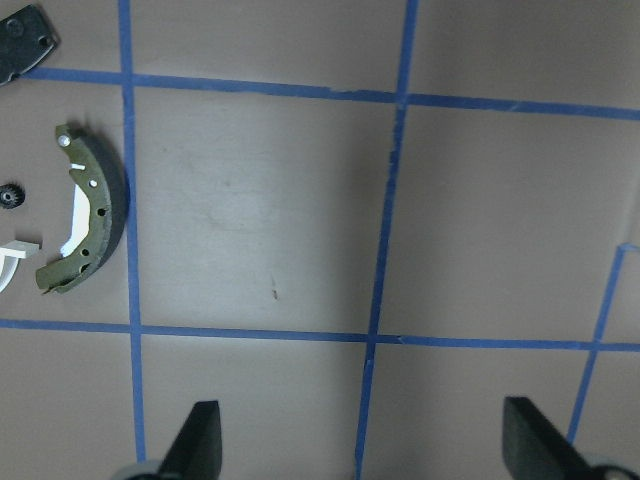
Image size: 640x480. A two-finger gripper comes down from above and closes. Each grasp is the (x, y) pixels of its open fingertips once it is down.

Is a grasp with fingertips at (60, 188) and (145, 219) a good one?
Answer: Yes

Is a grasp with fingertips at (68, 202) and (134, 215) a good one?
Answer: Yes

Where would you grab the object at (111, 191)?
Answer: [[65, 210], [135, 226]]

